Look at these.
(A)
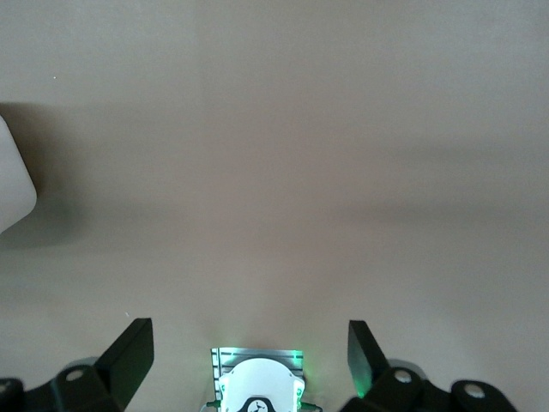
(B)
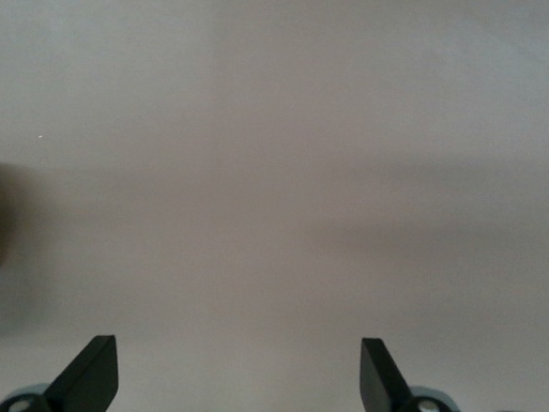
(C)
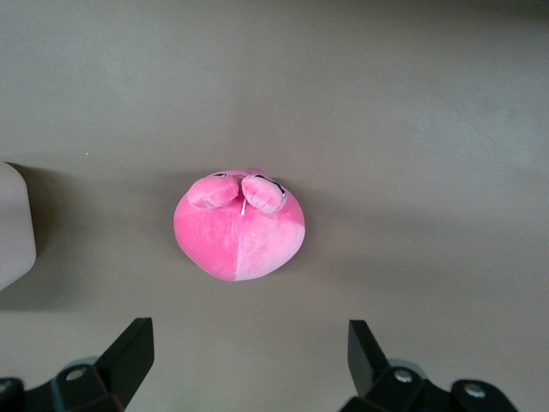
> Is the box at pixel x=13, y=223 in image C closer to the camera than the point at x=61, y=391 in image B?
No.
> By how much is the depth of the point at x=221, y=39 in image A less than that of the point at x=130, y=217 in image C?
3 inches.
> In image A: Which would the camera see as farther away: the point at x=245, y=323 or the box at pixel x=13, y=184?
The point at x=245, y=323.
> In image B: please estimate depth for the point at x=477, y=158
22 inches.
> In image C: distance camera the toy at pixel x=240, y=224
16 inches.
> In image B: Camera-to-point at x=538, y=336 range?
25 inches.
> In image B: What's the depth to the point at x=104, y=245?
23 inches.
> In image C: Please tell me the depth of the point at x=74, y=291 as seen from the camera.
23 inches.
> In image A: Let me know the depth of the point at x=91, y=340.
28 inches.
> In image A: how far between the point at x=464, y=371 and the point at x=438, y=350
4 inches.
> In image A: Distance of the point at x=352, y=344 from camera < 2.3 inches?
No.
